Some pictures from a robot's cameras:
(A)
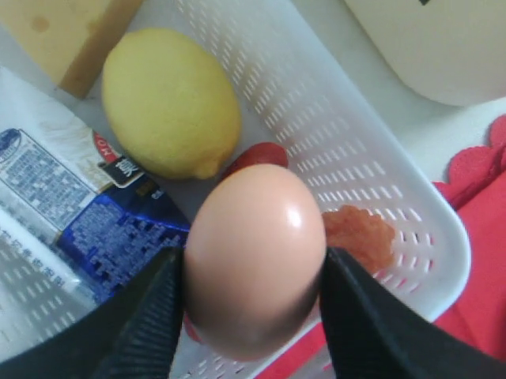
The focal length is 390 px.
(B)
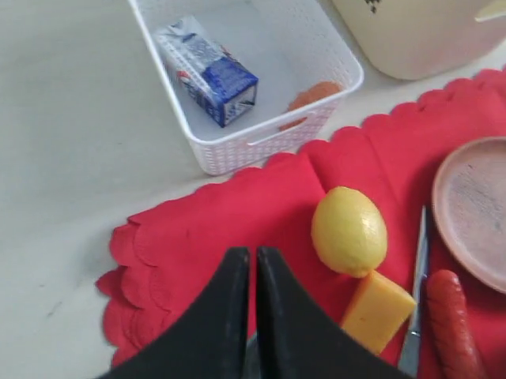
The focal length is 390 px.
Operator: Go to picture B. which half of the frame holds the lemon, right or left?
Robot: right
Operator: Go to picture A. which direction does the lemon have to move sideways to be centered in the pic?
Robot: right
